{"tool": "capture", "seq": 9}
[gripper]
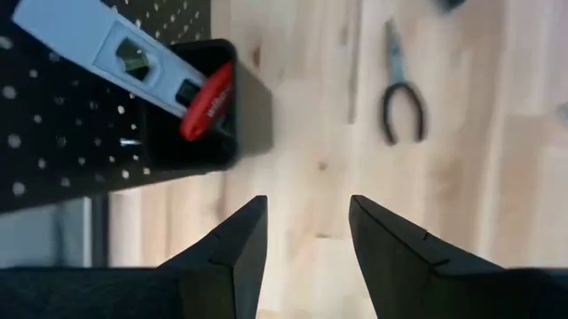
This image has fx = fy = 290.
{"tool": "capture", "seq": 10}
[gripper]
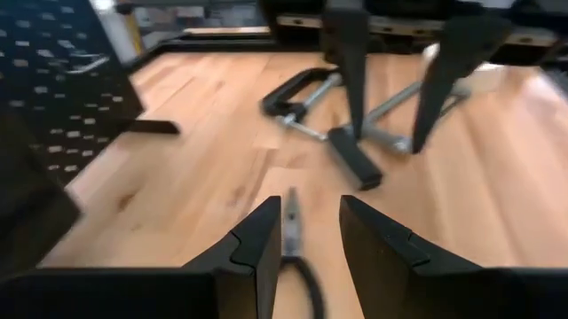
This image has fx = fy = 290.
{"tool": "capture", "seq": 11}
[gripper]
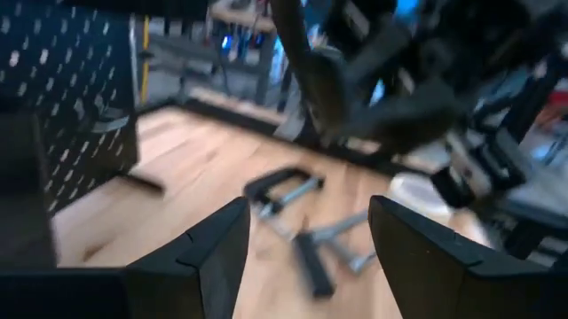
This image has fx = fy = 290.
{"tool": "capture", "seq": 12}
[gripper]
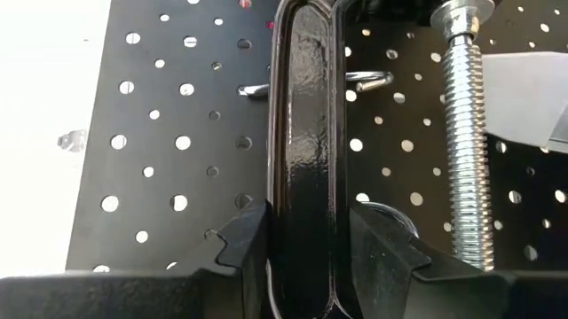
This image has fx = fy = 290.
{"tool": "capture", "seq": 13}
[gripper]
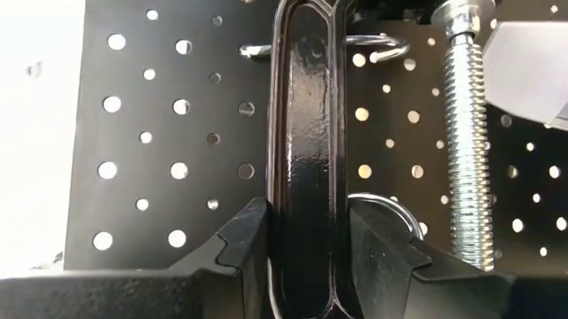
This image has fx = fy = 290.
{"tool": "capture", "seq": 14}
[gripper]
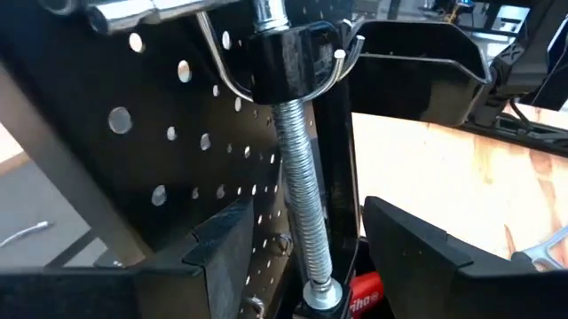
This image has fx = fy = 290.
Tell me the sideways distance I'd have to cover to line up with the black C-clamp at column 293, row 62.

It comes to 8 mm left.

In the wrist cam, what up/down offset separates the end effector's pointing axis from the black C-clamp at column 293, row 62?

Looks like 54 mm up.

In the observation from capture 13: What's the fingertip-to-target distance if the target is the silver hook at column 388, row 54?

My estimate: 104 mm.

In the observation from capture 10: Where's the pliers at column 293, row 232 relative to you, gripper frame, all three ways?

Approximately 4 mm left, 87 mm down and 118 mm forward.

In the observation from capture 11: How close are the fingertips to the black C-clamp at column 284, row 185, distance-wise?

Something like 406 mm.

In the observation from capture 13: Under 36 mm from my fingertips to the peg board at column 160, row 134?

no

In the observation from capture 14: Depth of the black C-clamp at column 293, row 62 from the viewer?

Close to 93 mm.

